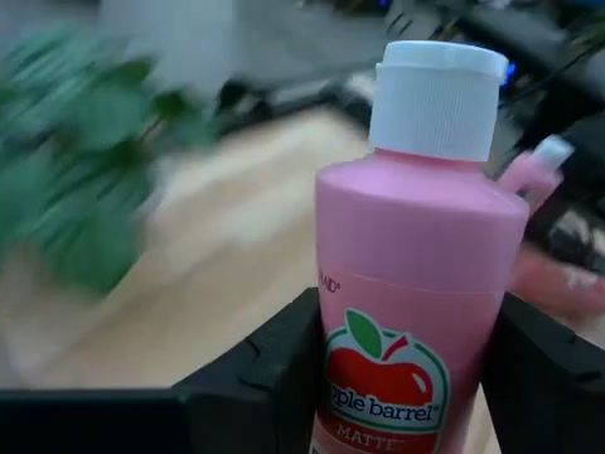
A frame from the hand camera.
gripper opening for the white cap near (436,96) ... 2.5 cm
